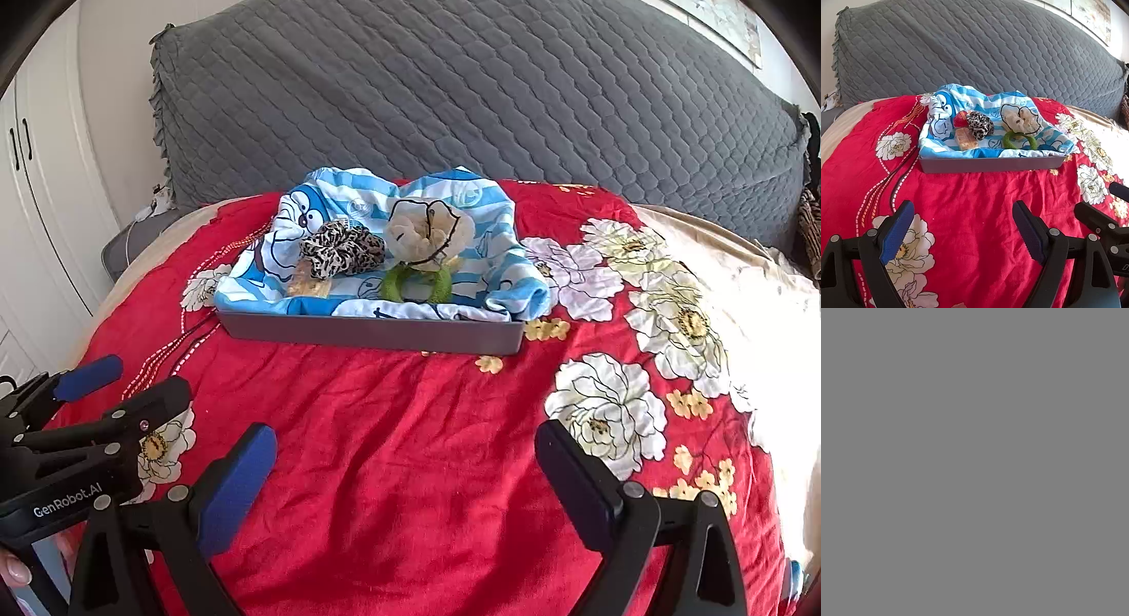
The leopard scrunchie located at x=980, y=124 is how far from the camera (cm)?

27.2 cm

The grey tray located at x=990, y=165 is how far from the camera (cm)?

26.5 cm

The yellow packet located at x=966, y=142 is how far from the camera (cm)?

28.8 cm

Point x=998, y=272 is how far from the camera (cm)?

14.3 cm

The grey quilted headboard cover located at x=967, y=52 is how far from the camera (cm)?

51.9 cm

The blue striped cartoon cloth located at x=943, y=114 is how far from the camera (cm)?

31.9 cm

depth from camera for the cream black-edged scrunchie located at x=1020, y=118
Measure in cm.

29.1 cm

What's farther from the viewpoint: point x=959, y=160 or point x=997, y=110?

point x=997, y=110

